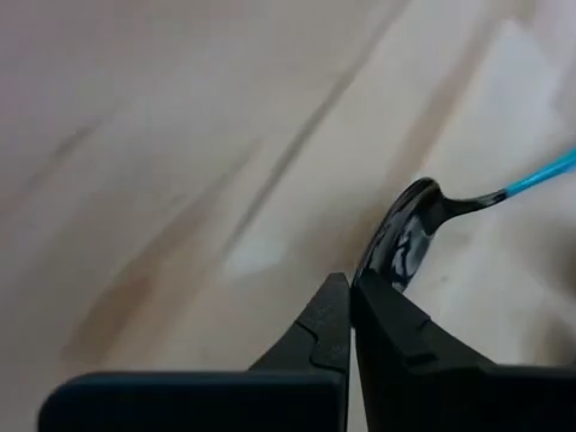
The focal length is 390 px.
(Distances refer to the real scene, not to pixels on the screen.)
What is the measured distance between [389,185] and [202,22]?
0.285ft

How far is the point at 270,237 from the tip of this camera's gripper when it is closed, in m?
0.034

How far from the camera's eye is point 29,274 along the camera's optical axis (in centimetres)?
10.7

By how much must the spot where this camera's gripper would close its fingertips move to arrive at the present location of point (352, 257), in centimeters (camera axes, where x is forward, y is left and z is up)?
(3.1, -0.7, 0.5)

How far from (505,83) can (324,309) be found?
154 millimetres

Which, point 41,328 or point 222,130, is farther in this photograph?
point 222,130

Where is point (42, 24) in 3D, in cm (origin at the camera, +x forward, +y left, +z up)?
(11.4, 7.0, 5.4)

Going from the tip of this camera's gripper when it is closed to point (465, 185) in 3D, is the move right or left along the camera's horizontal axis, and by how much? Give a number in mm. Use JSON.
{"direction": "right", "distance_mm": 59}

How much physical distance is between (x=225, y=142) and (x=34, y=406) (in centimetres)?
9.1

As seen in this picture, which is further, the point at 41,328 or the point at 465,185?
the point at 465,185

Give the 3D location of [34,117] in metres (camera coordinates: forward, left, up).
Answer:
(0.111, 0.070, 0.027)

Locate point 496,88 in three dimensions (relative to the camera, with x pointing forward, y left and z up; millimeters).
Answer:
(171, -95, 58)

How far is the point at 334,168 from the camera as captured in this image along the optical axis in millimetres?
141

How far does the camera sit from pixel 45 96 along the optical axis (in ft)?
0.369

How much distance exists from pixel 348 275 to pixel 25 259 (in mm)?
98

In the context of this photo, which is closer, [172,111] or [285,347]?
[285,347]

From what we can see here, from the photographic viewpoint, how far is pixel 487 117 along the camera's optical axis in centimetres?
16.8

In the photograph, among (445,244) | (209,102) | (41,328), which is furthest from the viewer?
(445,244)

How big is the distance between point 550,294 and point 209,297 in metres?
0.154

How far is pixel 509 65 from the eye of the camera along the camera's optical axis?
0.575 ft

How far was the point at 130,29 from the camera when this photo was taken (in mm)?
122

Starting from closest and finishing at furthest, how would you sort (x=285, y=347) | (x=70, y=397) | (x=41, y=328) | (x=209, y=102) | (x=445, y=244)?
(x=70, y=397) < (x=285, y=347) < (x=41, y=328) < (x=209, y=102) < (x=445, y=244)

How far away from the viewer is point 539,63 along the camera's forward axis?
0.182m

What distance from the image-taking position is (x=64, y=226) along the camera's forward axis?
0.365ft

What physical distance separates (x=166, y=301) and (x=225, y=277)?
19 mm

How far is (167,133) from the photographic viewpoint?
123 millimetres

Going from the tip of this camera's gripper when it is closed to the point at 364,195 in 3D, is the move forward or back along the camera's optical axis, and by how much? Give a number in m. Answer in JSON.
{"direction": "forward", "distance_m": 0.035}
